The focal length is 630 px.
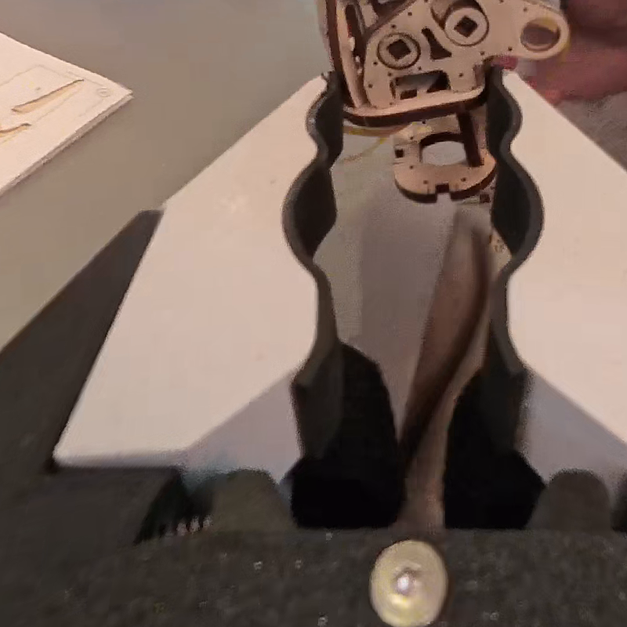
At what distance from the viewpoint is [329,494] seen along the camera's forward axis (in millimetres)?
243

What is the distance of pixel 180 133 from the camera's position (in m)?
0.324

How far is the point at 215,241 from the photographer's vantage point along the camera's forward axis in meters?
0.092

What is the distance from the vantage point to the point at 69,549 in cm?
6.7

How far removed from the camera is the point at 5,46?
1.110 feet

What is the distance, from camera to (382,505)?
9.52 inches

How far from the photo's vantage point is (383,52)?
0.121 meters

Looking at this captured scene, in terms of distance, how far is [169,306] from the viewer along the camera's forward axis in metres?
0.085
